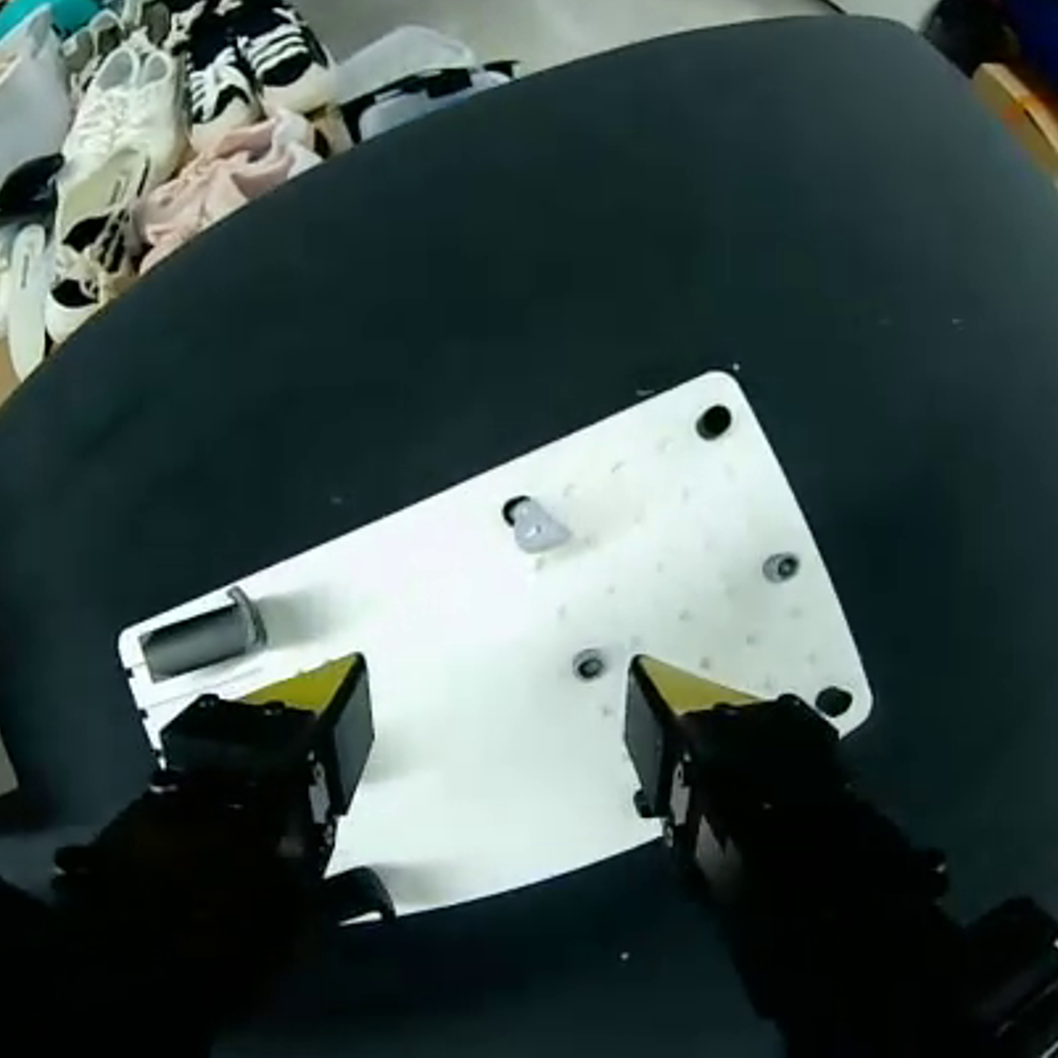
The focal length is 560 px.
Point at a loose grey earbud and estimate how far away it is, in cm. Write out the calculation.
Position in the image: (539, 523)
Endpoints: (508, 501), (555, 548)
Apparent size = sqrt((555 - 508)^2 + (548 - 501)^2) = 66 px
Physical size: about 2.1 cm
Distance from the camera = focal length * physical size / apparent size = 560 * 2.1 / 66 = 17.8 cm
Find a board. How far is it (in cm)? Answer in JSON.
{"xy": [436, 713], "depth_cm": 19.2}
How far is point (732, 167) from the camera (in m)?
0.239
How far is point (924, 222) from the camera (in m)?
0.224
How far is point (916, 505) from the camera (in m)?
0.195
